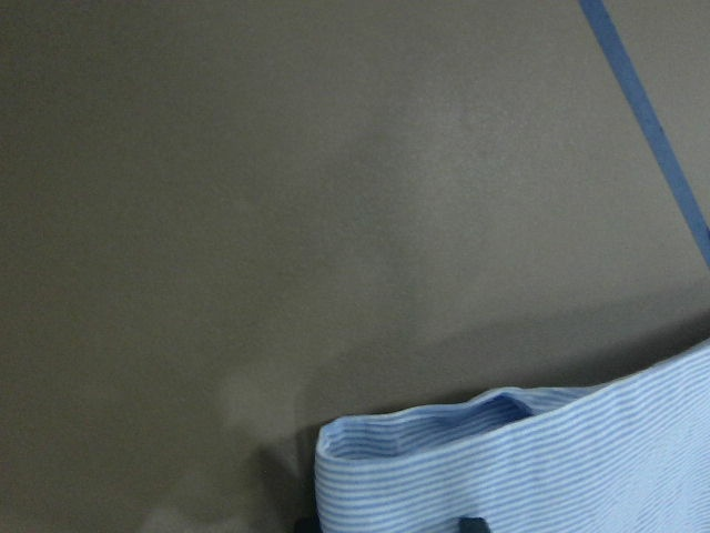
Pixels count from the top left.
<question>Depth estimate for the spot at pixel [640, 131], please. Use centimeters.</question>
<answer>20.5 centimeters</answer>
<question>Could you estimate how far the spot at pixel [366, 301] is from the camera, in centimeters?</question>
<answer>15.8 centimeters</answer>
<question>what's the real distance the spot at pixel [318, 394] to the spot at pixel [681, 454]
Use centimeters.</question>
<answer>16.7 centimeters</answer>
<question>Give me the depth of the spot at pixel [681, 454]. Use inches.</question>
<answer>8.6 inches</answer>
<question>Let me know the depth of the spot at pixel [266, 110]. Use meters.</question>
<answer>0.139 meters</answer>
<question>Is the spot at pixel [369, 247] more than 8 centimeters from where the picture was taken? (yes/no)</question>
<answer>yes</answer>
